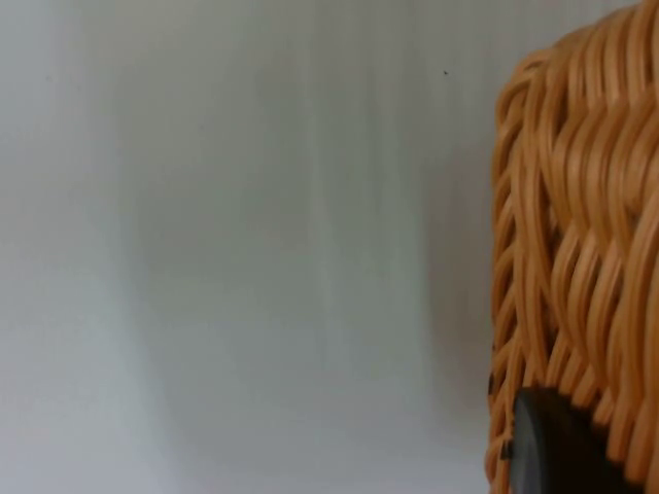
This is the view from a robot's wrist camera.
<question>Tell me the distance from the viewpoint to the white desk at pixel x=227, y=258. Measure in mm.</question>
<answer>179 mm.</answer>
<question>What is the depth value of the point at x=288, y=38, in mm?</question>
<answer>174 mm.</answer>
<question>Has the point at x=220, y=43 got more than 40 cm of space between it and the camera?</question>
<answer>No.</answer>
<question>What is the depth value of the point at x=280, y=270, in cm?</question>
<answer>18.7 cm.</answer>
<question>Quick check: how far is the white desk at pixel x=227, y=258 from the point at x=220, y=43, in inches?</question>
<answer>2.3 in.</answer>
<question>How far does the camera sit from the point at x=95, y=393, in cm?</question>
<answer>16.9 cm.</answer>
